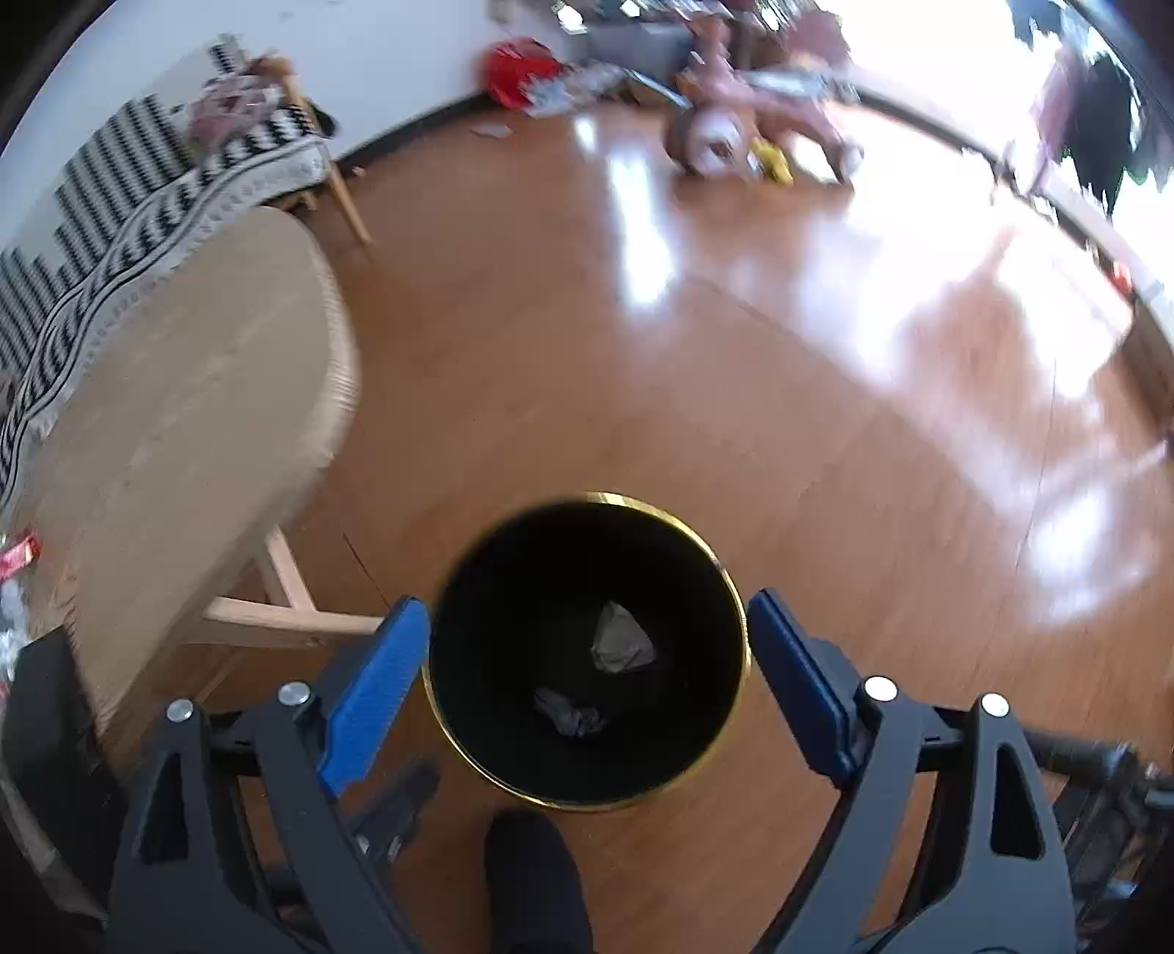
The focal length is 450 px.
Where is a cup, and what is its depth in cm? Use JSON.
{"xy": [621, 641], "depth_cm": 50.2}
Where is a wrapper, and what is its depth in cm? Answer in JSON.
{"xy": [569, 716], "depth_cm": 46.8}
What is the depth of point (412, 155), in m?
1.333
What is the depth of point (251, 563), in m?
0.170
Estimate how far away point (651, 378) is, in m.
0.716
